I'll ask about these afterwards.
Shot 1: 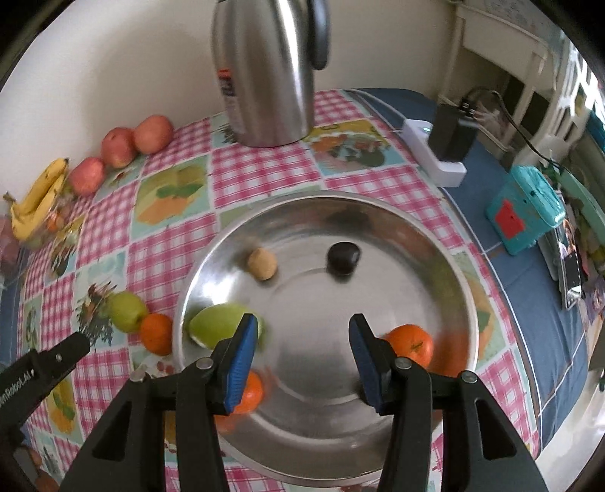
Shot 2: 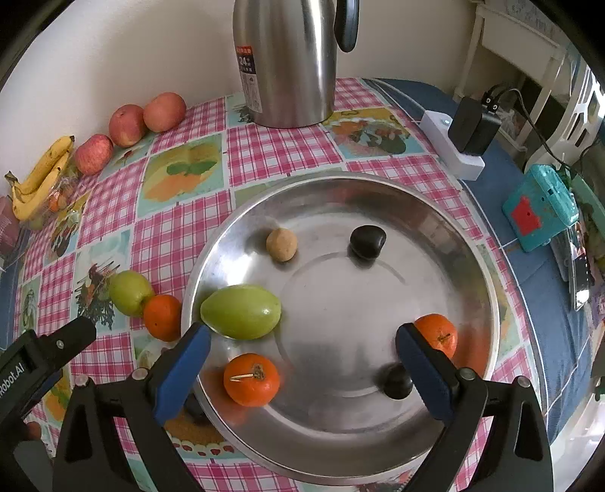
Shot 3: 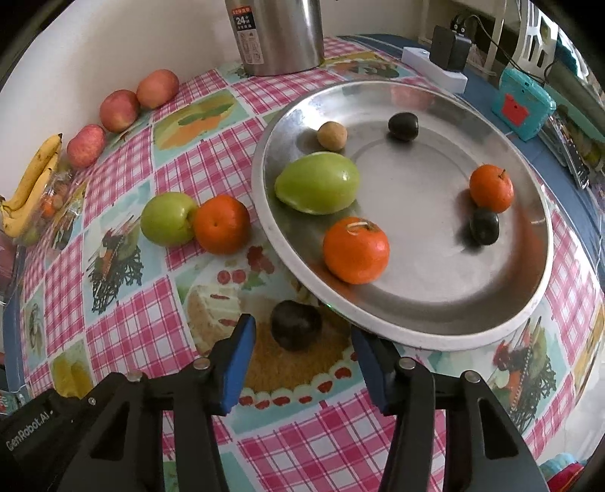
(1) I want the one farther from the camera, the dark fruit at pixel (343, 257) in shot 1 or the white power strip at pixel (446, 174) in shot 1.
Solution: the white power strip
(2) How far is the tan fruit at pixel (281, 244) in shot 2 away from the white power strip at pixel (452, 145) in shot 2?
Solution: approximately 242 mm
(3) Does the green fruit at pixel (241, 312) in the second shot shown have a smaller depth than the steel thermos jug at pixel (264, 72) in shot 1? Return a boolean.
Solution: true
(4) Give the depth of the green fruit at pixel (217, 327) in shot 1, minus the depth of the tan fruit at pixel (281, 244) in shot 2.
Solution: -26 mm
